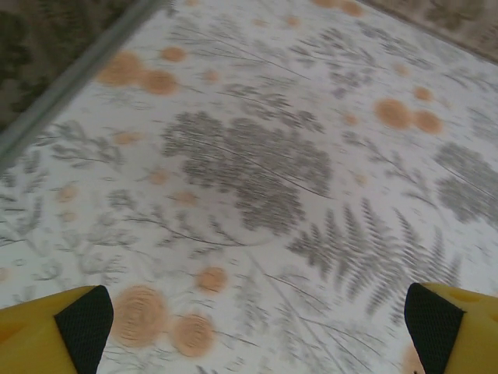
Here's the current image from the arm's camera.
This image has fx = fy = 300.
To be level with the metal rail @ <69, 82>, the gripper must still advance 21.9 centimetres.
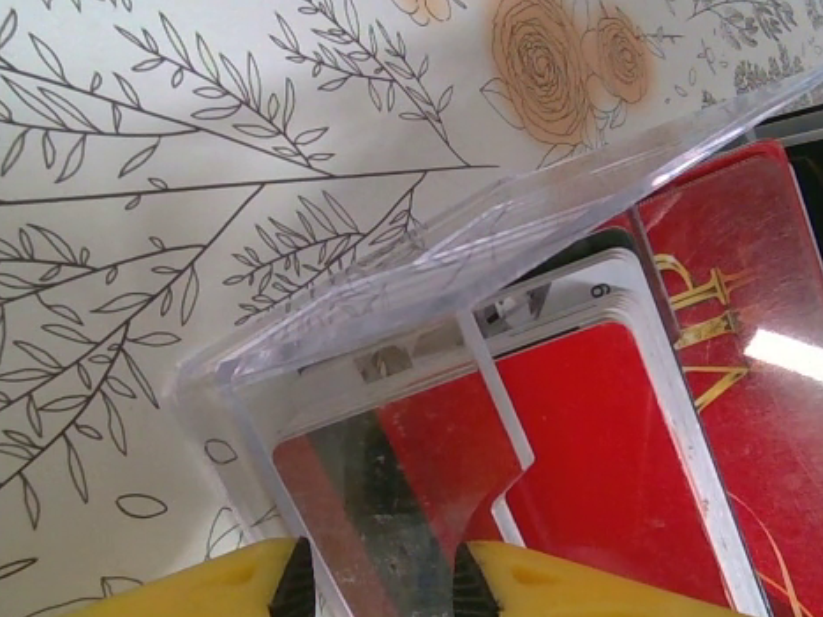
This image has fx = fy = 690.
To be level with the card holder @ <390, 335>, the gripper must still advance 1.6 centimetres.
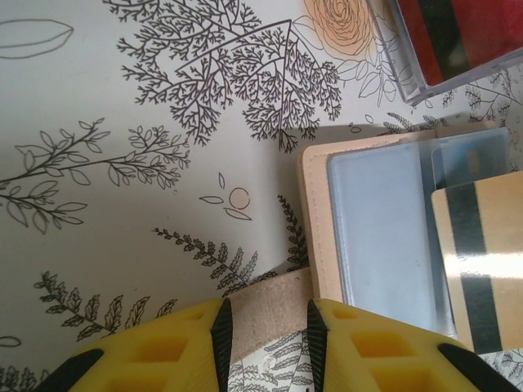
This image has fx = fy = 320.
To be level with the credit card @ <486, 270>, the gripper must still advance 4.8 centimetres.
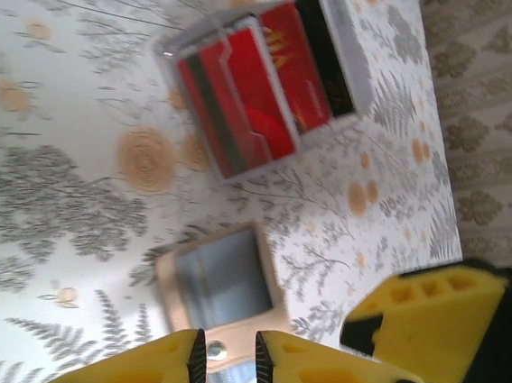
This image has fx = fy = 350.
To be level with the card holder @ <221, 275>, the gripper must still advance 10.9 centimetres.
